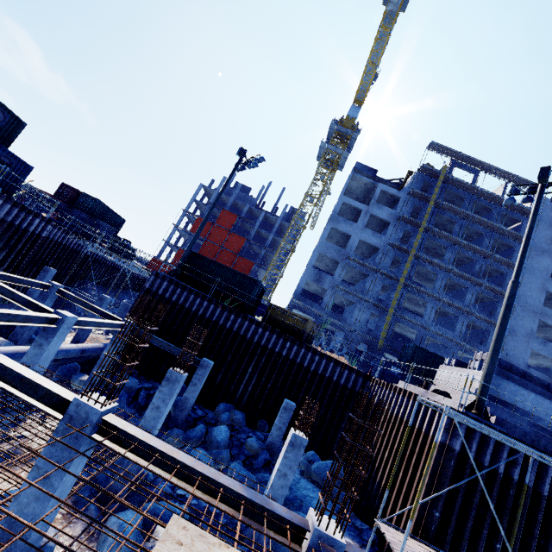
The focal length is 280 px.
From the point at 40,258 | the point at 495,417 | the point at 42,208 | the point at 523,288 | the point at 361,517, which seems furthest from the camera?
the point at 523,288

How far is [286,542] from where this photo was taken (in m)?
4.94

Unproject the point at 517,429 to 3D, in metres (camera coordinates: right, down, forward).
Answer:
(9.33, 5.94, 10.64)

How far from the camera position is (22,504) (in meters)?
4.86

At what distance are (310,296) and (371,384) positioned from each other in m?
25.6

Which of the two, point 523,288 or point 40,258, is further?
point 523,288

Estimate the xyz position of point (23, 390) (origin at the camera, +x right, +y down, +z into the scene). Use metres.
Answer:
(-5.04, 2.28, 5.51)

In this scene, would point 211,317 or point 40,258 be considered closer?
point 211,317

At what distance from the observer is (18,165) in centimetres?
1784

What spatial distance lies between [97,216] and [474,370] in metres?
40.5

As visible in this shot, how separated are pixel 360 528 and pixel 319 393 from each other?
6.76 m

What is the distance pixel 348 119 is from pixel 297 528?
60710 millimetres

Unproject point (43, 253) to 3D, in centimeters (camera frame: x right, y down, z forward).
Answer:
(-2027, -199, 2406)

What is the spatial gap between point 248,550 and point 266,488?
171 cm

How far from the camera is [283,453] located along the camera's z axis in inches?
382

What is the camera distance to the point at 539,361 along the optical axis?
37469 mm

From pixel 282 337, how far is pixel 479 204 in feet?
123

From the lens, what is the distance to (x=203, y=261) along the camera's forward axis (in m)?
20.4

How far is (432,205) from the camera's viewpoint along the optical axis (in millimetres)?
34719

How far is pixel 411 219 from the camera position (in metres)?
34.9

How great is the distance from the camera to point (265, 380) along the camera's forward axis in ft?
56.4

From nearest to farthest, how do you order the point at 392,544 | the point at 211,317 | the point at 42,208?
1. the point at 392,544
2. the point at 211,317
3. the point at 42,208

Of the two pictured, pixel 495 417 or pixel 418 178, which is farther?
pixel 418 178
